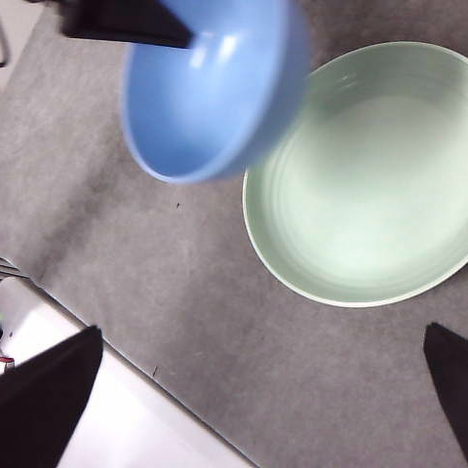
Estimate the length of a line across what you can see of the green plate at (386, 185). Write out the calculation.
Real size ~ 19.3 cm
Edge pixels: (308, 297), (464, 57)
Apparent size = sqrt((464 - 308)**2 + (297 - 57)**2) = 286 px
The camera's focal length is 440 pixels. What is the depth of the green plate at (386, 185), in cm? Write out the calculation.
Distance = focal length * real size / apparent size = 440 * 19.3 / 286 = 29.7 cm
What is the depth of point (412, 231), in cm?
30.7
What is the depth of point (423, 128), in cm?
32.3
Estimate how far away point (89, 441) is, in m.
0.413
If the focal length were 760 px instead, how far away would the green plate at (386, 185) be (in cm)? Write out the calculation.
Distance = focal length * real size / apparent size = 760 * 19.3 / 286 = 51.3 cm
